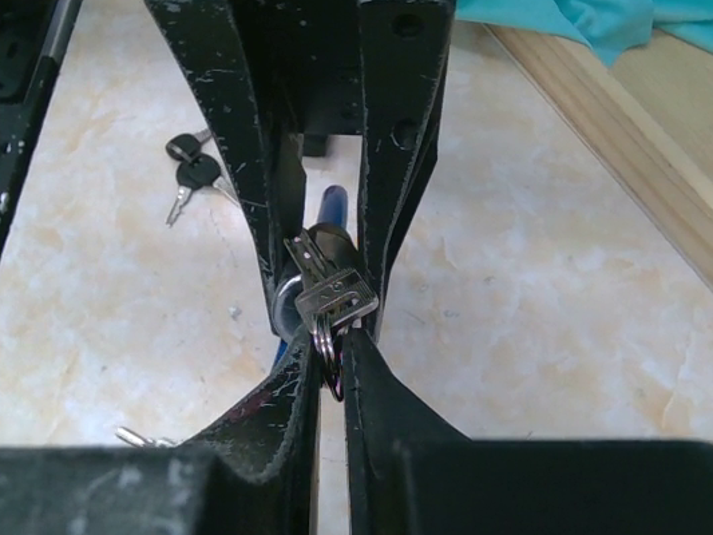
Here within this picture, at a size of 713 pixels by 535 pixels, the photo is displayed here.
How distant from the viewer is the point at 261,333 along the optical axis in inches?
15.08

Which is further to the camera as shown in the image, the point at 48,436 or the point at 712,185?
the point at 712,185

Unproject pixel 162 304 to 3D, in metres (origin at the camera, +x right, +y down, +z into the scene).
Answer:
(-0.130, 0.025, 0.387)

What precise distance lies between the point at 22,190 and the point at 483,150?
13.46 inches

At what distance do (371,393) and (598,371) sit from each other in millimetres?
331

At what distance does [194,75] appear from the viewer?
151 mm

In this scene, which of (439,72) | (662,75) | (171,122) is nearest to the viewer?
(439,72)

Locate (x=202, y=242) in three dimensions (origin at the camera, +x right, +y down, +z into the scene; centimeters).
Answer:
(-10.8, -1.7, 40.5)

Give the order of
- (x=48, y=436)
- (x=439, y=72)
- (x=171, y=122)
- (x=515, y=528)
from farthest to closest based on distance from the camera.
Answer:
1. (x=171, y=122)
2. (x=48, y=436)
3. (x=439, y=72)
4. (x=515, y=528)

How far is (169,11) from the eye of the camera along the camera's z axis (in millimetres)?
134

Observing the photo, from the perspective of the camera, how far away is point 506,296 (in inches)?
15.78

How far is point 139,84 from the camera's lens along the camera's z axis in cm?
45.1

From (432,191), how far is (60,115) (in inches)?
11.37

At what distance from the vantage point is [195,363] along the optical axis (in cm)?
37.4

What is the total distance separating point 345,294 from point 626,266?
0.335 meters

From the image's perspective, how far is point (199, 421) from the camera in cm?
36.1

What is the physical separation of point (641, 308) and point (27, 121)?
0.469 metres

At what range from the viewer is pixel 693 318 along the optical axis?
0.402 metres

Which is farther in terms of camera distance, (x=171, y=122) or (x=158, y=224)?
(x=171, y=122)

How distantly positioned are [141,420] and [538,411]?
0.825ft

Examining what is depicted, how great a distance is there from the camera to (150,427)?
0.358 meters

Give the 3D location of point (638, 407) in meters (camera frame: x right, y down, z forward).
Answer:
(0.184, 0.091, 0.377)

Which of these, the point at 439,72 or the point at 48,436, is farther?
the point at 48,436
